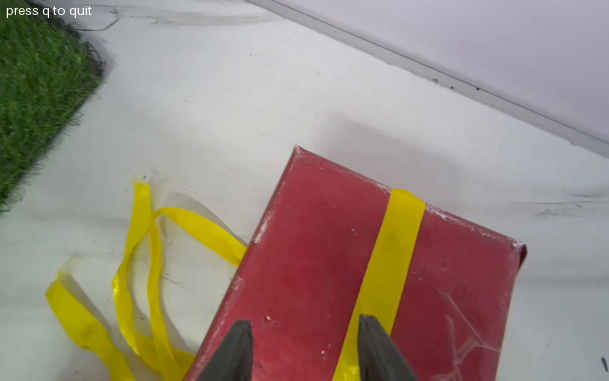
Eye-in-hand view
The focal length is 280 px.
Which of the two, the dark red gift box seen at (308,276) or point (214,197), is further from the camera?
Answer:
point (214,197)
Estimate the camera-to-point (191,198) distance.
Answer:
around 247 millimetres
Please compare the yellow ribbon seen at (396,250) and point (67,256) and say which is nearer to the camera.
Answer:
the yellow ribbon seen at (396,250)
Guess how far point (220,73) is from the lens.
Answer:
around 287 millimetres
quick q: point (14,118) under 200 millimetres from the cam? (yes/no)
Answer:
no
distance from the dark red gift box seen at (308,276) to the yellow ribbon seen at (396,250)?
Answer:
around 47 millimetres
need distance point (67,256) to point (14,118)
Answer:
around 148 millimetres
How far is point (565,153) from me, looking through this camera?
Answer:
around 239 millimetres
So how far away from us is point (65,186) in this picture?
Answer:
around 258 millimetres
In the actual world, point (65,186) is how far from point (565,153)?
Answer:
around 452 millimetres
